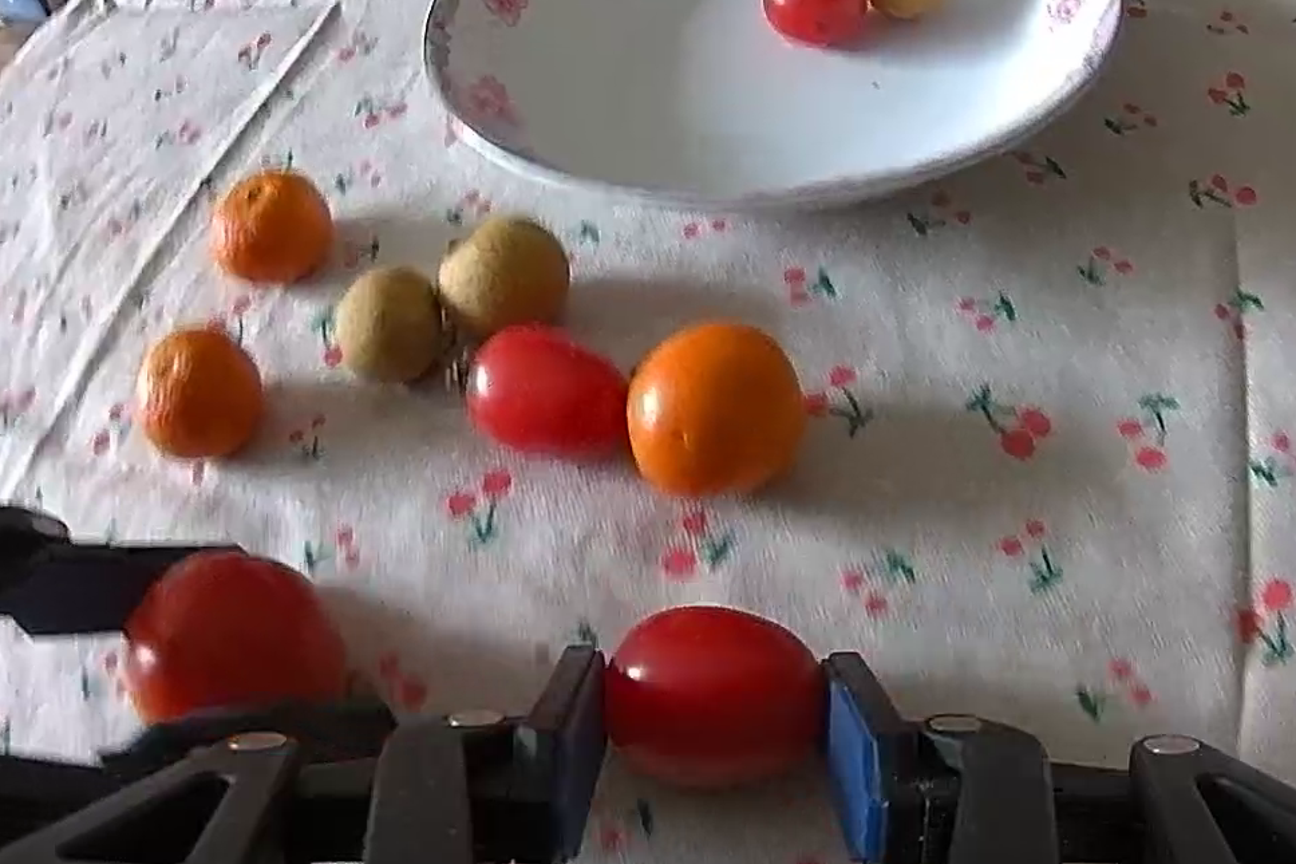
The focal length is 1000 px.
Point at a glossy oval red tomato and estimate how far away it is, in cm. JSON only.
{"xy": [712, 689], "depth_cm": 13.3}
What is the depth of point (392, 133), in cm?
27.4
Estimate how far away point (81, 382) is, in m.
0.240
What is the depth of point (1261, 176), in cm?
22.1
